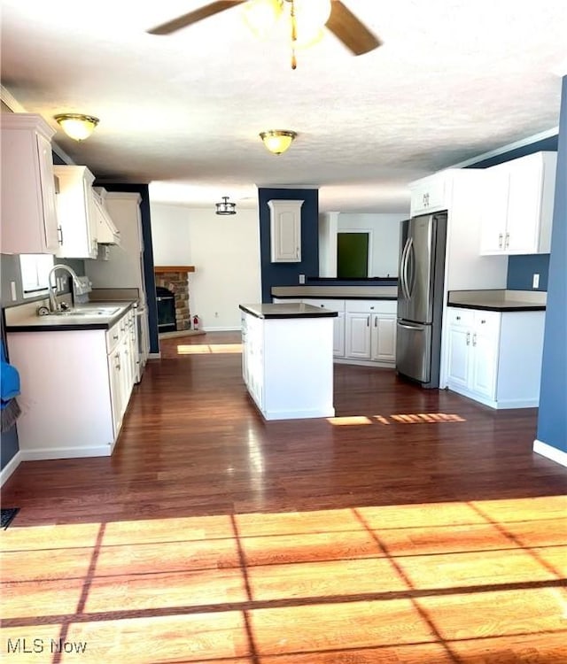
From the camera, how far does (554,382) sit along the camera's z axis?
2.83 m

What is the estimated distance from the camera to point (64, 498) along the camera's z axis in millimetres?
2469

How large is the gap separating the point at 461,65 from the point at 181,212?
22.0ft

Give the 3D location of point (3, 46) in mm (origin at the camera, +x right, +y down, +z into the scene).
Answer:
(-1394, -1421, 2262)

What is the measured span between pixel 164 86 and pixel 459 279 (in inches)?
127

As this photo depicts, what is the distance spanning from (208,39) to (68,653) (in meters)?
2.61

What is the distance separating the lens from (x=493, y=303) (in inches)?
167

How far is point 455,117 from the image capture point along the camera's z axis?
349cm

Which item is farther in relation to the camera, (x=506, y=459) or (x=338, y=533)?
(x=506, y=459)

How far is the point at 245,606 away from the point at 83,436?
1.83 metres

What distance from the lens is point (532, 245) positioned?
3.82m

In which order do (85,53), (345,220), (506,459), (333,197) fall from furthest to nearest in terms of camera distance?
1. (345,220)
2. (333,197)
3. (506,459)
4. (85,53)

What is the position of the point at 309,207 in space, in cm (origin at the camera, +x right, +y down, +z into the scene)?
(38, -180, 657)

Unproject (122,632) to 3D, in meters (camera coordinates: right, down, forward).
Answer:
(-0.55, 1.03, 1.55)

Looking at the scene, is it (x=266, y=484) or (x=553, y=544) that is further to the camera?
(x=266, y=484)

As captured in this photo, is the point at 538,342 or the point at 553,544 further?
the point at 538,342

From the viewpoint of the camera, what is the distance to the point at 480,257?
14.9 ft

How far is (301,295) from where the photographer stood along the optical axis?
604 cm

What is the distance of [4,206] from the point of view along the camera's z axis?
8.45ft

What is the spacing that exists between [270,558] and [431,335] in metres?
3.28

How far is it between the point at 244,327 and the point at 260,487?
7.01ft

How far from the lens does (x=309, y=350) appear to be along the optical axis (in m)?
3.70

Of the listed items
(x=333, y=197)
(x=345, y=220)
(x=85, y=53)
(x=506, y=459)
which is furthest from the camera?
(x=345, y=220)
